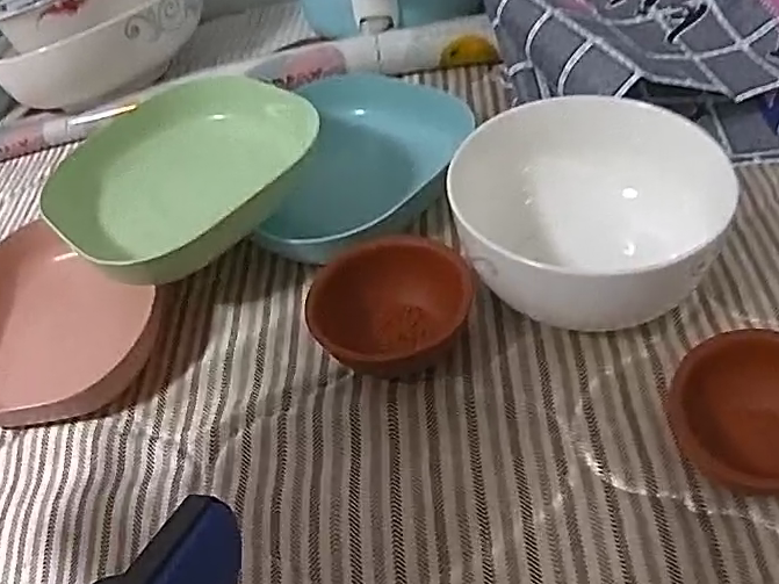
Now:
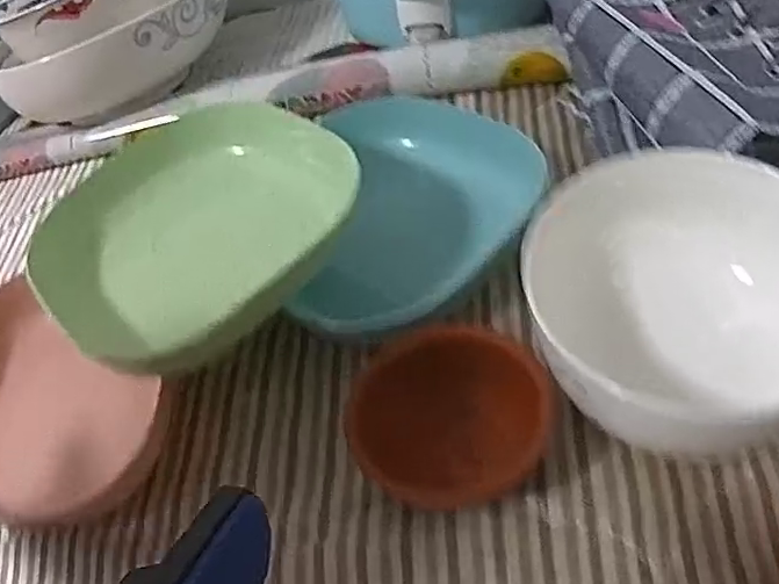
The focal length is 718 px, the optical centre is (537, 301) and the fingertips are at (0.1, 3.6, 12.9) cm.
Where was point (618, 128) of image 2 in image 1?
[536, 91]
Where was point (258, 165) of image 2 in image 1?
[233, 126]
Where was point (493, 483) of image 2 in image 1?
[427, 351]
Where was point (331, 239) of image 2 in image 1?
[292, 175]
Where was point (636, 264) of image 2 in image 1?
[544, 183]
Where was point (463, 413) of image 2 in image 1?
[402, 302]
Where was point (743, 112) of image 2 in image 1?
[636, 67]
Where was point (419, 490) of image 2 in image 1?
[366, 359]
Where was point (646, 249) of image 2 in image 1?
[552, 172]
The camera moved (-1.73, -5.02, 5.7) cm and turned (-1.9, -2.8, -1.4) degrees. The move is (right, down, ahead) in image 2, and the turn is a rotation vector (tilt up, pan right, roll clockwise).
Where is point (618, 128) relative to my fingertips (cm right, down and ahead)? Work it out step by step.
In image 1: (536, 91)
Lens distortion: small
Without the rotation = (536, 91) rotated by (1.9, 2.8, 1.4) degrees = (577, 65)
Shift in y = 65 - 128 = -63 px
Pixels from centre = 65 - 301 = -236 px
Depth = (focal length * move down - pixels from centre * move ahead) / shift = (718 * (-5.02) - (-236) * 5.7) / (-63) = (-3604.36 - (-1345.2)) / (-63) = -2259.16 / (-63) = 35.9 cm
Right of the camera ≈ 4.1 cm
Down from the camera ≈ -8.8 cm
Offset = (right, down, depth) - fingertips = (4.1, -8.8, 35.9) - (0.1, 3.6, 12.9) = (4.0, -12.4, 23.0) cm
Would closing now pinch that exact spot? no
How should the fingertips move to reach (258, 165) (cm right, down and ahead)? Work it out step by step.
In image 1: (233, 126)
Lens distortion: too large to triangulate
Estimated depth ≈ 31.6 cm
Right of the camera ≈ -13.2 cm
Down from the camera ≈ -6.4 cm
Offset = (right, down, depth) - fingertips = (-13.2, -6.4, 31.6) - (0.1, 3.6, 12.9) = (-13.3, -10.0, 18.7) cm
Would closing now pinch that exact spot? no
